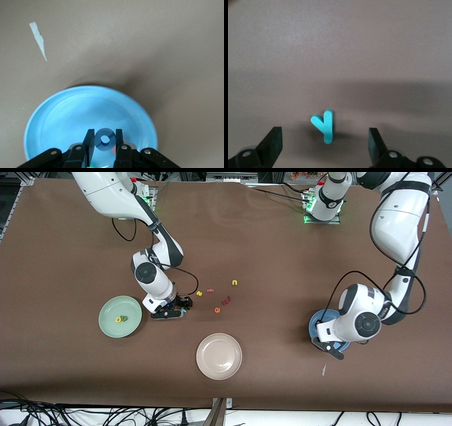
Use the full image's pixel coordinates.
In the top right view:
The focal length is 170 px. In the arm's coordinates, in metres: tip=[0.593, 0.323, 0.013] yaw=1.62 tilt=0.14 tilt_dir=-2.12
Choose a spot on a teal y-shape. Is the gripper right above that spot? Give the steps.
Teal y-shape: pixel (324, 125)
Spot straight below the gripper: (328, 129)
Gap right in the picture ≈ -0.004 m
Gap up in the picture ≈ 0.004 m
Picture right, in the arm's axes = (cos(yaw), sin(yaw)) = (cos(1.62), sin(1.62)) = (-0.049, 0.999)
Picture up, in the arm's axes = (-sin(yaw), cos(yaw)) = (-0.999, -0.049)
Move = gap right * picture right + gap up * picture up = -0.004 * (-0.049, 0.999) + 0.004 * (-0.999, -0.049) = (-0.004, -0.004) m
Target = tip + move = (0.593, 0.323) + (-0.004, -0.004) = (0.589, 0.319) m
Length of the move = sqrt((-0.004)^2 + (-0.004)^2) = 0.006 m
Lined up (within 0.02 m)? 0.006 < 0.02, so yes
